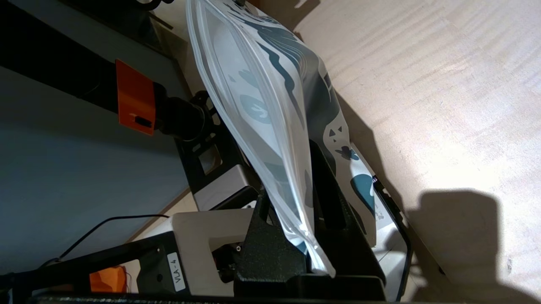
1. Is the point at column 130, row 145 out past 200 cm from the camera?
nope
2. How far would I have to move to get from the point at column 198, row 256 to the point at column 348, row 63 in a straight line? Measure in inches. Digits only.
11.1
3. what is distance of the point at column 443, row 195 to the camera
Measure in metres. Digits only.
0.224
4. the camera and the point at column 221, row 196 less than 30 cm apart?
nope
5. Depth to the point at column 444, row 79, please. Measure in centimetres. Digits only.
23.6
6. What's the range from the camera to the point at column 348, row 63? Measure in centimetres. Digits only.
28.5
